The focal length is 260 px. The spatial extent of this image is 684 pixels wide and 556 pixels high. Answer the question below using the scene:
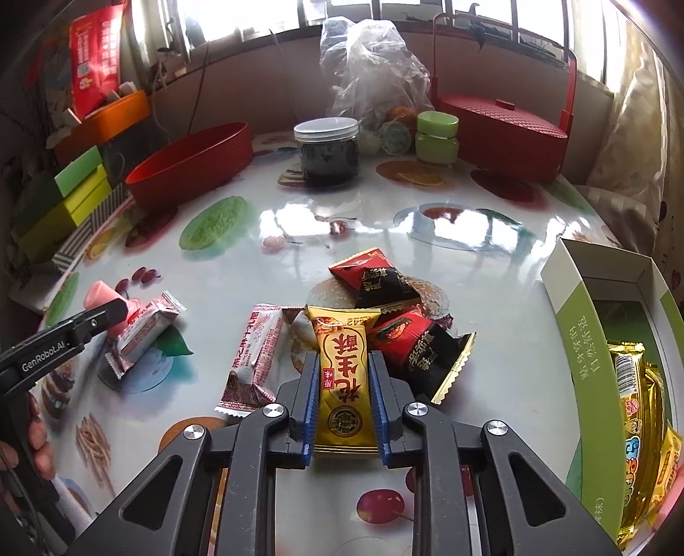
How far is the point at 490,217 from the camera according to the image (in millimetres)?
208

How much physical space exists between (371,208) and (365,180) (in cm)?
5.9

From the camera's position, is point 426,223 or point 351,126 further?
point 351,126

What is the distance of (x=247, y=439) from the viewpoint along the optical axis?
0.062m

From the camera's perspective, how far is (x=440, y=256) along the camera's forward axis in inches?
7.15

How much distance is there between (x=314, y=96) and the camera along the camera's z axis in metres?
0.413

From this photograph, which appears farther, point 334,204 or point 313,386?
point 334,204

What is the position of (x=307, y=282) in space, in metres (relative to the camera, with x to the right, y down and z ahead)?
(-0.023, -0.006, 0.177)

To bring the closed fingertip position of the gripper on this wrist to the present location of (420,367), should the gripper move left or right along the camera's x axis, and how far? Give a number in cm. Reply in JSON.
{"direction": "right", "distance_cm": 3.3}

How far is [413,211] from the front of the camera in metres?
0.221

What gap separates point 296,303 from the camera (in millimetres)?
166

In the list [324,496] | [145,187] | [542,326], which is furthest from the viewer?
[145,187]

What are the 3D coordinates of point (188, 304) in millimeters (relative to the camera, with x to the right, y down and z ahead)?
(-116, 10, 175)

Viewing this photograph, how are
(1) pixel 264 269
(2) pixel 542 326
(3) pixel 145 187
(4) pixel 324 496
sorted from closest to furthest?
(4) pixel 324 496 → (2) pixel 542 326 → (1) pixel 264 269 → (3) pixel 145 187

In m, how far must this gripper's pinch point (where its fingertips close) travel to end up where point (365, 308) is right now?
0.034

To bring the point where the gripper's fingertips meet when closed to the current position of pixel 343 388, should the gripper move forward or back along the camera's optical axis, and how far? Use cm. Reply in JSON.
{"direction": "back", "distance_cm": 2.4}

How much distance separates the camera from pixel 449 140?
0.250 m

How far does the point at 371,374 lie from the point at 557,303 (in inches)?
5.48

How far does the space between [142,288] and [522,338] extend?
305 millimetres

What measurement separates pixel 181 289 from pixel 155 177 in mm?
187

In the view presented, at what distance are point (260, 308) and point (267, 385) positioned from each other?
0.046 meters

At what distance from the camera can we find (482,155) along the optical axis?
270 mm

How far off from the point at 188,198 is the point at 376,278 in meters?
0.287

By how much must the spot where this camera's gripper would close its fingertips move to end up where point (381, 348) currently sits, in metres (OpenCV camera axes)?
(0.019, -0.008, -0.003)

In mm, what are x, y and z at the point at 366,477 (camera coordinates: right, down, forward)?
(11, 85, 97)

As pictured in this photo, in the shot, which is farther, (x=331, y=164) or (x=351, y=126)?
(x=331, y=164)

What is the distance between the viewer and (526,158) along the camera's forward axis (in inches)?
9.49
